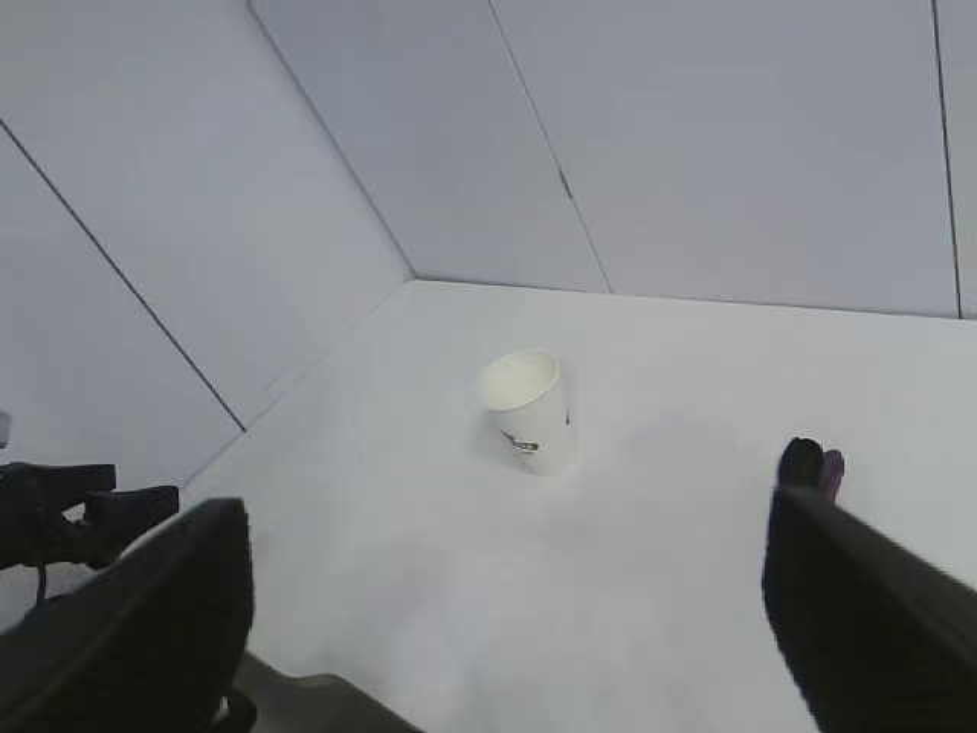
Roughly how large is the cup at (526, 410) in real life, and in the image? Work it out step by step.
Physical span ~ 12.1 cm
Edges: (514, 354), (540, 474)
Span in the image = sqrt((540 - 514)**2 + (474 - 354)**2) = 123 px
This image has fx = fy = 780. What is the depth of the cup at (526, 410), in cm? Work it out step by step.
Distance = focal length * physical span / span in the image = 780 * 12.1 / 123 = 76.7 cm
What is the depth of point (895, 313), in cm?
79.7
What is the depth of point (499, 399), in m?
0.75
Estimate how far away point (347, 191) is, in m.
1.20
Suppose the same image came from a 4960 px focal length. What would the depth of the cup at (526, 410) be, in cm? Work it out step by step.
Distance = focal length * physical span / span in the image = 4960 * 12.1 / 123 = 487.9 cm
